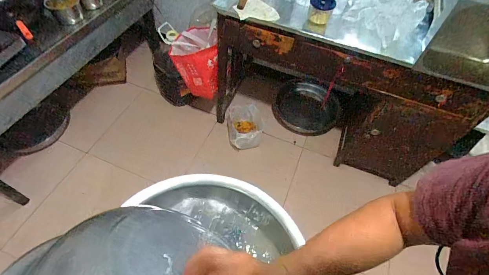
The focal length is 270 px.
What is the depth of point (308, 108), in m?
1.546
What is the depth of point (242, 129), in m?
1.556
